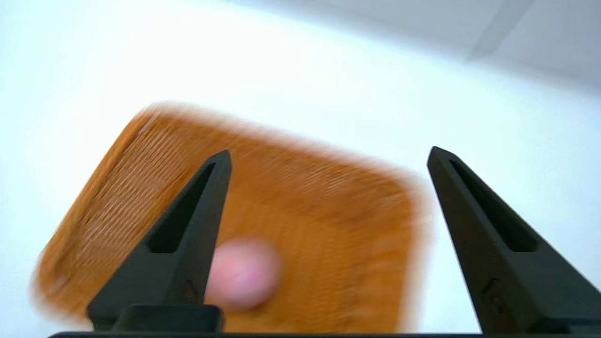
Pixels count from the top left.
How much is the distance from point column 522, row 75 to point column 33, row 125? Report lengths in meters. 0.697 m
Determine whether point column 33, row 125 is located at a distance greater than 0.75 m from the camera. No
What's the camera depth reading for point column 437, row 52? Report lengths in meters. 0.469 m
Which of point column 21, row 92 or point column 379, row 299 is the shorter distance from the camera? Point column 379, row 299
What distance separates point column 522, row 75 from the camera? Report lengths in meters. 0.452 m
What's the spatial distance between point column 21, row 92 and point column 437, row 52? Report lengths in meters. 0.614 m
